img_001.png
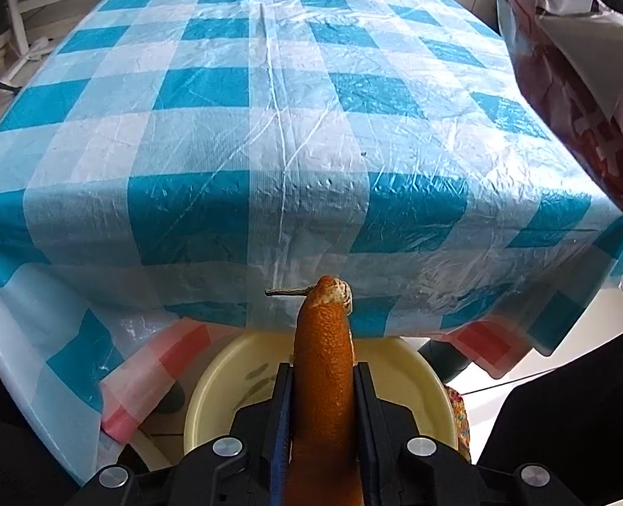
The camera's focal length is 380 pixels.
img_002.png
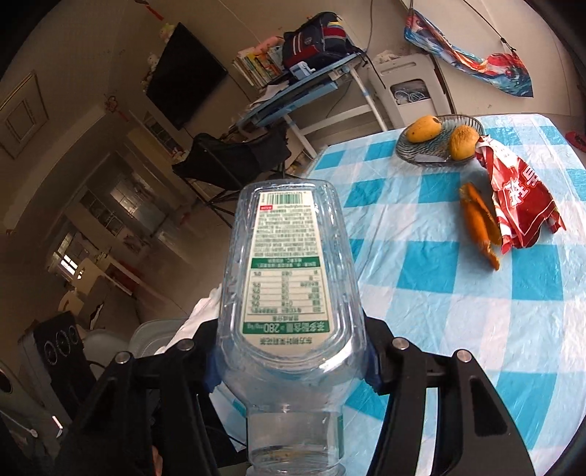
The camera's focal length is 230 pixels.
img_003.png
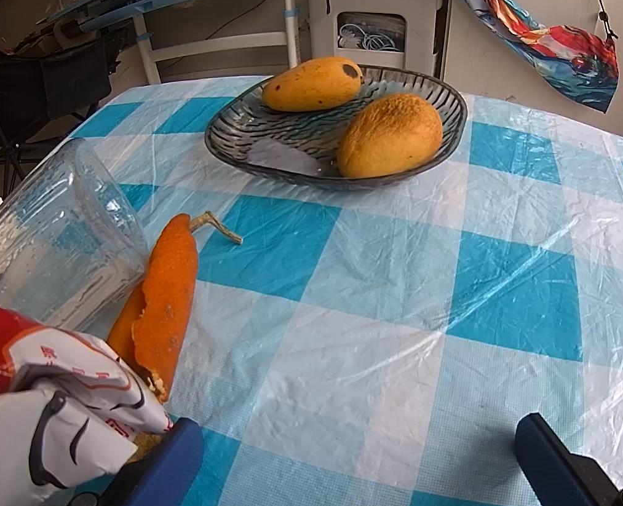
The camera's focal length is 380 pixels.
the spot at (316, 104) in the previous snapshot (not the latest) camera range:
132.6 centimetres.
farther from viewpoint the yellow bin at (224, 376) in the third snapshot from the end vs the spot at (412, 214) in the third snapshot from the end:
The yellow bin at (224, 376) in the third snapshot from the end.
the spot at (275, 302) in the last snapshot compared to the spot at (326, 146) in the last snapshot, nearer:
The spot at (275, 302) in the last snapshot.
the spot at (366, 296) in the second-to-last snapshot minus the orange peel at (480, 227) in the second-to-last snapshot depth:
5.8 centimetres.
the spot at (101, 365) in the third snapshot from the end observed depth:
22.3 centimetres.
